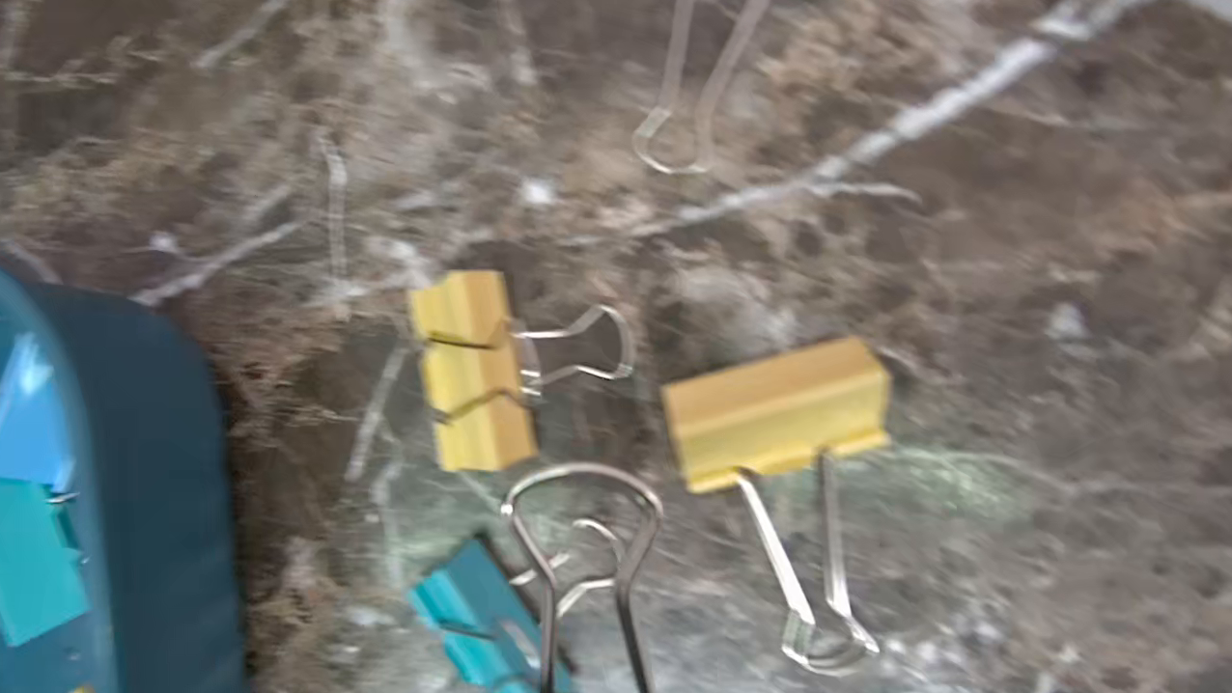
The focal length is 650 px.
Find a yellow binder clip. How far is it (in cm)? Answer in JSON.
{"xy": [787, 411], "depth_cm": 15.7}
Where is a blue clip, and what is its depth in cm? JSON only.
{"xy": [465, 600], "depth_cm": 17.6}
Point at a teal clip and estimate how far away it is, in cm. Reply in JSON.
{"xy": [2, 512], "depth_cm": 21.4}
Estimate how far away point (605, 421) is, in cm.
18.7
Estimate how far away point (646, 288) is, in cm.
18.3
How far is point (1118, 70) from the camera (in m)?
0.16
